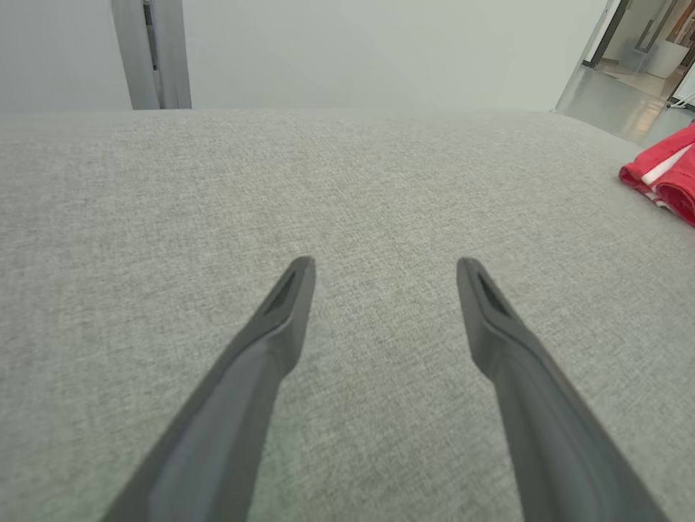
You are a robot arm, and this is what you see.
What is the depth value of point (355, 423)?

10.4 centimeters.

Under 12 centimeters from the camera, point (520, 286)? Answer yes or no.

No.

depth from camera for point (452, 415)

11.0 centimeters.

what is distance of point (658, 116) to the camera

235.6 centimeters.

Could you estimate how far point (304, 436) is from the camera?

9.9 centimeters.

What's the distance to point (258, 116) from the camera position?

26.3 centimeters.

